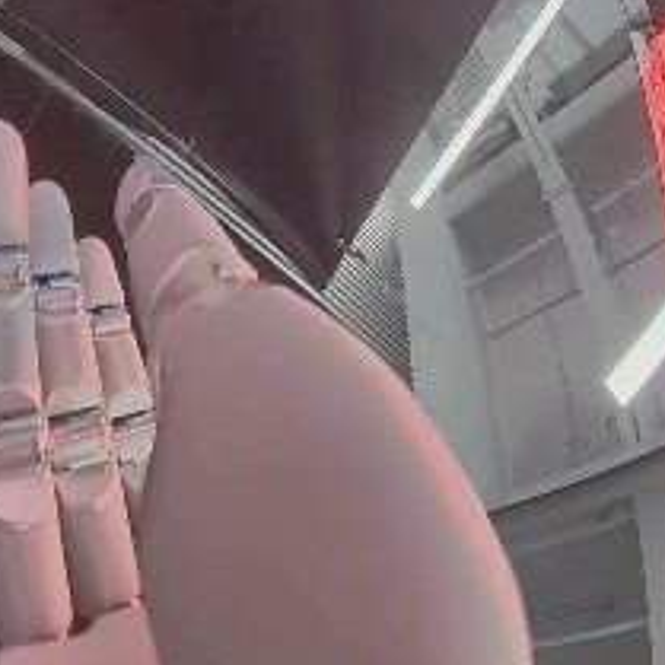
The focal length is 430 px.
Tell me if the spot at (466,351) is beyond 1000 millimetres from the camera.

yep

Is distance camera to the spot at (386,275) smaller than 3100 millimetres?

yep

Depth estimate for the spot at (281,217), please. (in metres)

I'd say 1.355 metres.

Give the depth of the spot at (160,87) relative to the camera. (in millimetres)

About 1015 millimetres from the camera.

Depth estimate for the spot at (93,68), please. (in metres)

0.912 metres from the camera.

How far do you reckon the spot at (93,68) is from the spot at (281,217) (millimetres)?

Straight line: 675 millimetres.

